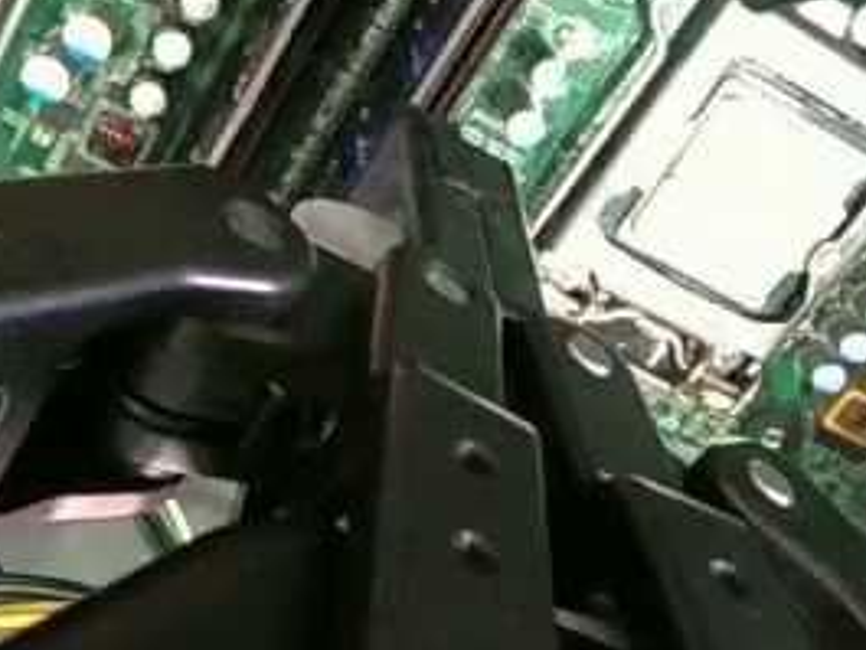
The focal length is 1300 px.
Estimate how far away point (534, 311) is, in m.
0.14
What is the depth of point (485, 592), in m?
0.08
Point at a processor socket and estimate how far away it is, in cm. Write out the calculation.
Location: (769, 145)
Endpoints: (648, 316), (839, 47)
Size in pixels = sqrt((839 - 648)^2 + (316 - 47)^2) = 330 px
Real size ≈ 5.5 cm
Depth = focal length * real size / size in pixels = 1300 * 5.5 / 330 = 21.7 cm
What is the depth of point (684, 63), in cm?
20.7
